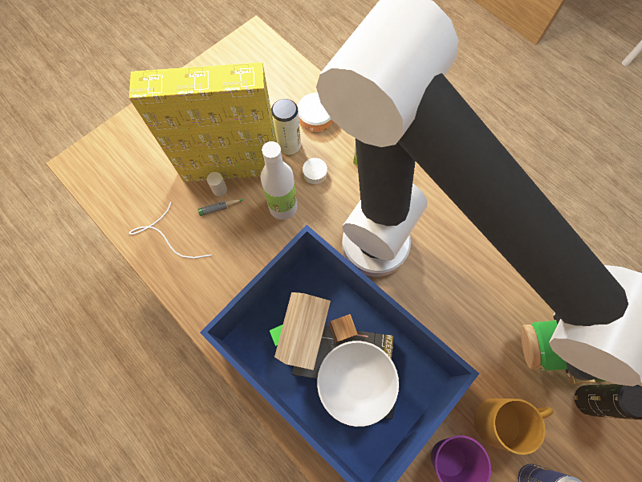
<question>How far is the cylinder at (217, 184) from where the picture was taken, in inches? No need to be exact. Just the number.</question>
<answer>35</answer>
<question>How far into the scene is the mug at (511, 424), counting from the camera, in inches? No need to be exact. Just the number.</question>
<answer>31</answer>
<question>What's the spatial distance between the mug at (511, 424) and the cylinder at (217, 184), in inches? No need to be exact. Just the number.</question>
<answer>28</answer>
<question>Estimate the distance from the camera to the can at (286, 125). Measure in inches. No need to be exact. Just the number.</question>
<answer>34</answer>
<question>If I'm looking through this camera, how far away is pixel (332, 306), in inches? No need to be exact. Just the number.</question>
<answer>34</answer>
<question>Guess how far pixel (476, 388) is from the lens. Measure in inches. No need to be exact. Just the number.</question>
<answer>32</answer>
